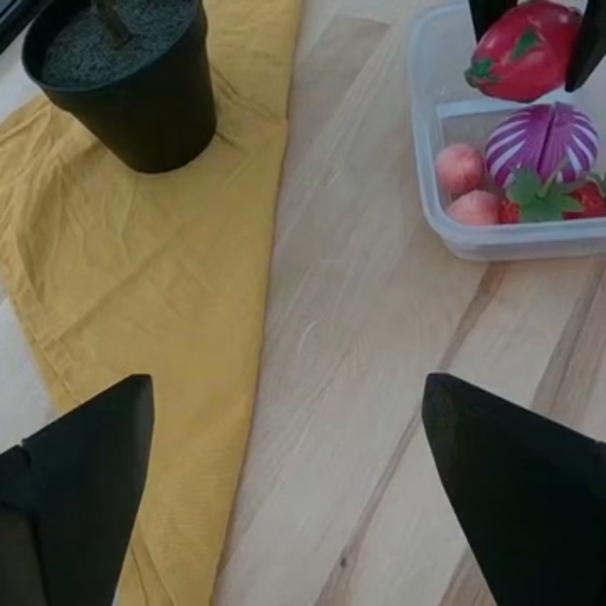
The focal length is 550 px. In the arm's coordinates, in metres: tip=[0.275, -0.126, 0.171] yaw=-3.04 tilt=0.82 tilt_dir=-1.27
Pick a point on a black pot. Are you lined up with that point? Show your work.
Black pot: at (147, 111)
Going straight down, the gripper lands at: (344, 503)
Gap right in the picture ≈ -0.098 m
Gap up in the picture ≈ 0.225 m
Picture right, in the arm's axes = (cos(yaw), sin(yaw)) = (cos(-3.04), sin(-3.04)) = (-0.995, -0.101)
Picture up, in the arm's axes = (-sin(yaw), cos(yaw)) = (0.101, -0.995)
Move = gap right × picture right + gap up × picture up = -0.098 × (-0.995, -0.101) + 0.225 × (0.101, -0.995) = (0.120, -0.214) m
Goal = tip + move = (0.275, -0.126) + (0.120, -0.214) = (0.395, -0.340) m
Length of the move = √(0.120² + (-0.214)²) = 0.245 m
Lined up (within 0.02 m)? 0.245 ≥ 0.02, so no
